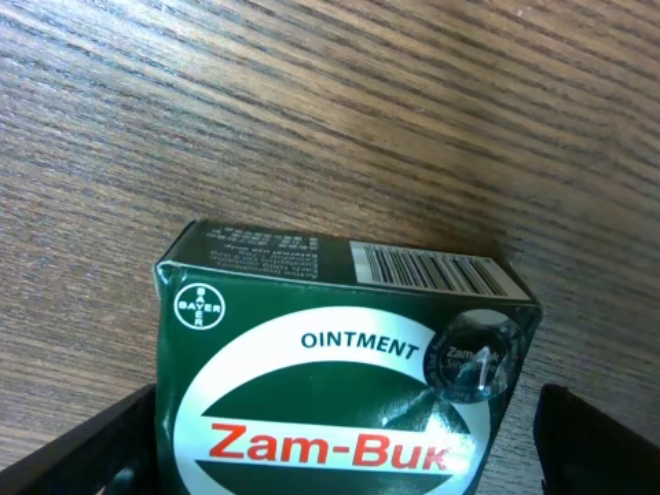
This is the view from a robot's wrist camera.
The planar move that aligns the end effector with the green Zam-Buk box at pixel (343, 344) is 1mm left and 28mm up.
